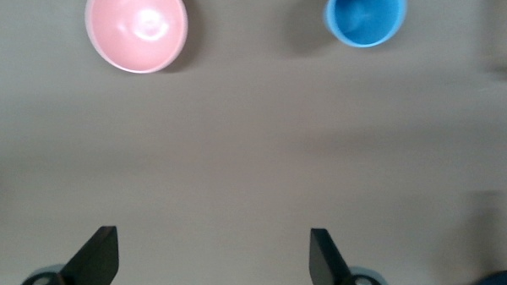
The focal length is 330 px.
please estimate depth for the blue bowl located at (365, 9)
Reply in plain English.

Approximately 0.458 m.

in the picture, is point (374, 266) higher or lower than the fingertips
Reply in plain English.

In the picture, point (374, 266) appears lower than the fingertips.

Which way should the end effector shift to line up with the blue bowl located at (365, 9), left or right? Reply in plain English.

Right, judging by the image.

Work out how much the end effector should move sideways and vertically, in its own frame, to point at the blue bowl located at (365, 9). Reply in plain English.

Move the gripper 0.192 m to the right and 0.174 m up.

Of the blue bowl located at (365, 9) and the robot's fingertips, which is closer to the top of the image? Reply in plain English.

The blue bowl located at (365, 9) is nearer the top of the image than the robot's fingertips.

